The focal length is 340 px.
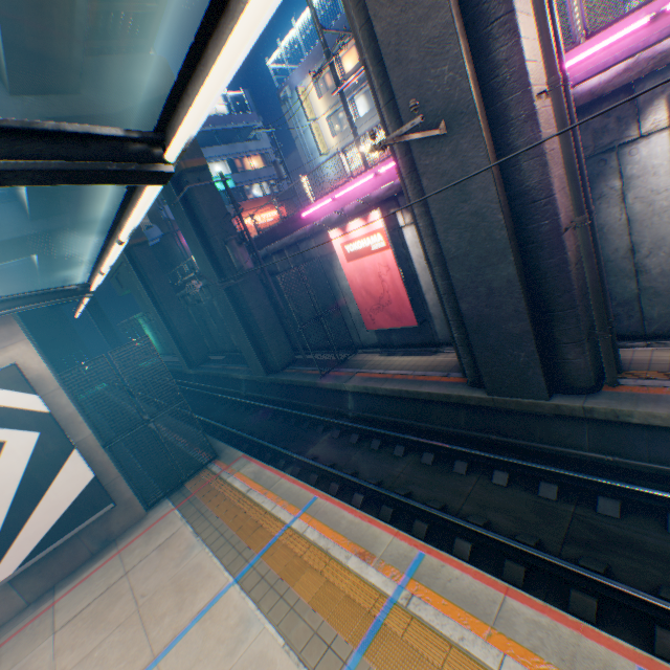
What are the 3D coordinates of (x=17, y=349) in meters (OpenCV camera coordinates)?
(-8.10, 0.36, 8.54)

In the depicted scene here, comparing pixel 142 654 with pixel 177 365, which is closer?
pixel 142 654

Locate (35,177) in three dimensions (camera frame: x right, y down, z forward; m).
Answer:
(-2.05, -1.08, 2.29)

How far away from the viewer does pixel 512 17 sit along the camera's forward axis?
5797mm

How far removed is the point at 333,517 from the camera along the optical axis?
7.25m

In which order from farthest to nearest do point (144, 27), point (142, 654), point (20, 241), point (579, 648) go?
point (20, 241) → point (144, 27) → point (142, 654) → point (579, 648)

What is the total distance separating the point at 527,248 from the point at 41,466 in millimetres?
12290

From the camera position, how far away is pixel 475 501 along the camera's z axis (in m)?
7.68

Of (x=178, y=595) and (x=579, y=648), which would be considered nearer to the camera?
(x=579, y=648)

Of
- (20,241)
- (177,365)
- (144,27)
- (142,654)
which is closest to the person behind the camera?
(142,654)

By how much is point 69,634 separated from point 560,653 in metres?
9.15

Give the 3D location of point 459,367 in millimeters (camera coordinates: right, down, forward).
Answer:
(4108, 1092, 11094)

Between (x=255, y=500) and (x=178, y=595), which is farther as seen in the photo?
(x=255, y=500)

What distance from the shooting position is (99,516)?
31.0ft

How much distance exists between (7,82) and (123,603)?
51.9 feet

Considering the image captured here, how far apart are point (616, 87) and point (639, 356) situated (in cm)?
596

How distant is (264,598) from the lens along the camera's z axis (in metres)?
6.10

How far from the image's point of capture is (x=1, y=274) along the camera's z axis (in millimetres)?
35719

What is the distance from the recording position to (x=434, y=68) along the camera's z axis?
6.47m

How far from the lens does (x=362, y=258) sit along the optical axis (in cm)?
1265

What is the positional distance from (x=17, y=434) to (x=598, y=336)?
529 inches

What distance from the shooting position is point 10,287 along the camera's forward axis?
139 feet

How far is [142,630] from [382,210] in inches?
497
